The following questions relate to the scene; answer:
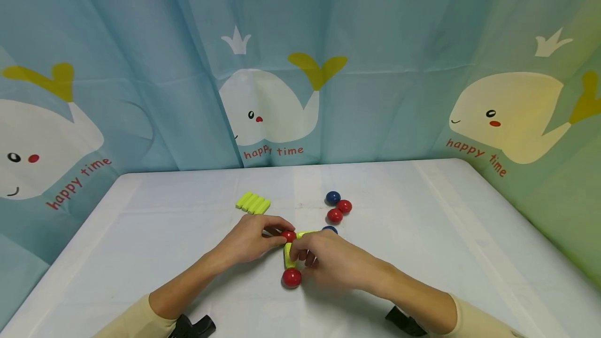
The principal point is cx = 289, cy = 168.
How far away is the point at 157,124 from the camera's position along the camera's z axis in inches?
21.02

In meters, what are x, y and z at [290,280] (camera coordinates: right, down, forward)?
(0.002, 0.217, 0.389)

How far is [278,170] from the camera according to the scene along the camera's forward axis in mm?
641

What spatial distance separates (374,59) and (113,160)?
70.4cm

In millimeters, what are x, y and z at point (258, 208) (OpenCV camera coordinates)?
(-72, 102, 520)

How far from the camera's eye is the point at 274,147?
24.18 inches

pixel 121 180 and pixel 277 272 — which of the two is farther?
pixel 121 180

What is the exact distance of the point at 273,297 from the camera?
387mm

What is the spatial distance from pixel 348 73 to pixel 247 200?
381mm

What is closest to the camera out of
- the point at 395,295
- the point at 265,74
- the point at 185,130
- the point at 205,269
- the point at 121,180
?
the point at 395,295

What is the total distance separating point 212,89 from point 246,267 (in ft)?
1.345

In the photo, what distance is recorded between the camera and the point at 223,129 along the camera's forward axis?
548mm

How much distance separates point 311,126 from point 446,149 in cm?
42.8

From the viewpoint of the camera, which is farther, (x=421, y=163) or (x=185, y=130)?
(x=421, y=163)

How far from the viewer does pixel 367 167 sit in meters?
0.655

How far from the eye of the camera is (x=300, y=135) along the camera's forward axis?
593mm

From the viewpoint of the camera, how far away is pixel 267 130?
0.578 m

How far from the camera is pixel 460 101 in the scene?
1.846 feet

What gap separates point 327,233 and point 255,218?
12.9 centimetres

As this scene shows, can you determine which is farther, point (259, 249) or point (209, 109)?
point (209, 109)

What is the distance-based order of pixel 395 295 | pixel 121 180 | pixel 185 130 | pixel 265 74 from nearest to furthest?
pixel 395 295, pixel 265 74, pixel 185 130, pixel 121 180

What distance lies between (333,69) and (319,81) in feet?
0.133

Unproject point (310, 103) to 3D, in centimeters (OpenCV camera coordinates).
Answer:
(5.0, -16.9, 52.5)
